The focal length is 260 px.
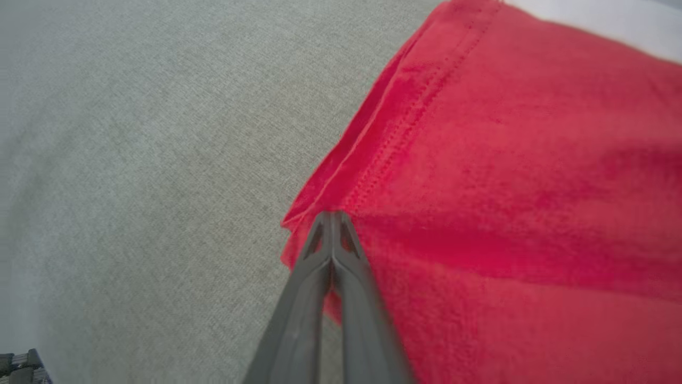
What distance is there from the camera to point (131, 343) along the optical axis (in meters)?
0.12

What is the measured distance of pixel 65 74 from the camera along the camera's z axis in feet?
0.65

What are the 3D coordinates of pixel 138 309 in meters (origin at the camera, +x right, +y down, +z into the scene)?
(-0.101, 0.049, 0.126)

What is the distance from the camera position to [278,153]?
142 millimetres

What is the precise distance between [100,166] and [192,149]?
2.61 inches

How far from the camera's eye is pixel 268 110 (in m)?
0.15

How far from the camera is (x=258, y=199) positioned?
0.13m

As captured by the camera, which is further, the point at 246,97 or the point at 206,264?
the point at 246,97

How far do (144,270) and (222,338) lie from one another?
5.7 centimetres

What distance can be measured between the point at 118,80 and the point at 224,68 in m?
0.09

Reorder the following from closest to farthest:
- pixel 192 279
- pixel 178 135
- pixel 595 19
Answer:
pixel 192 279 → pixel 178 135 → pixel 595 19

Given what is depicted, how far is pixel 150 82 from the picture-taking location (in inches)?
6.96

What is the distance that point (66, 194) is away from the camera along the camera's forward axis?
0.517ft

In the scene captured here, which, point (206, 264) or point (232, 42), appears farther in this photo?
point (232, 42)

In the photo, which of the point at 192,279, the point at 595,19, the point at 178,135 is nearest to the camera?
the point at 192,279

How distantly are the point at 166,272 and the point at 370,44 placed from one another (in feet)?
0.59

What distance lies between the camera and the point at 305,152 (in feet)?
0.46

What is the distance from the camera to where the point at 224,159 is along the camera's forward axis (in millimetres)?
145

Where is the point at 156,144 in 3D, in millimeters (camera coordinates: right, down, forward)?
(-113, -41, 156)

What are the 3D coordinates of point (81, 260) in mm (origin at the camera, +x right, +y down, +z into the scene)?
(-147, 28, 140)

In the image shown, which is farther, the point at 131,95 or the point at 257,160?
the point at 131,95

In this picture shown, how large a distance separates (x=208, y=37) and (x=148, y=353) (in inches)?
8.12

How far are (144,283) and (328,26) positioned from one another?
7.66 inches
